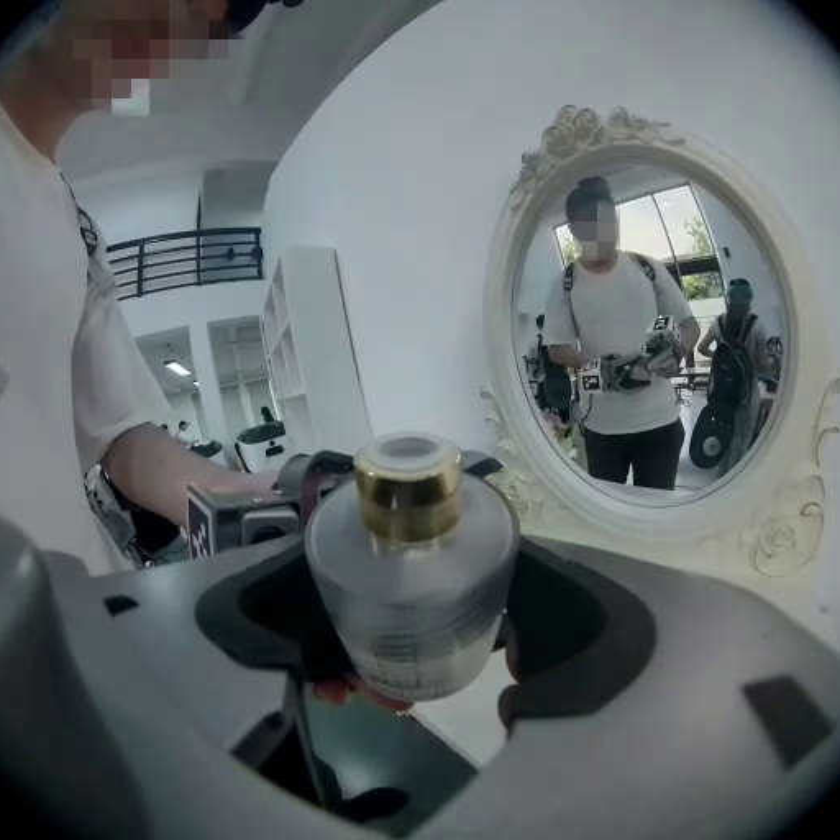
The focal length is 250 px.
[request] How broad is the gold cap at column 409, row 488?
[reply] 2.6 cm.
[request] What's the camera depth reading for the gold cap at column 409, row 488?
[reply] 5.7 cm.
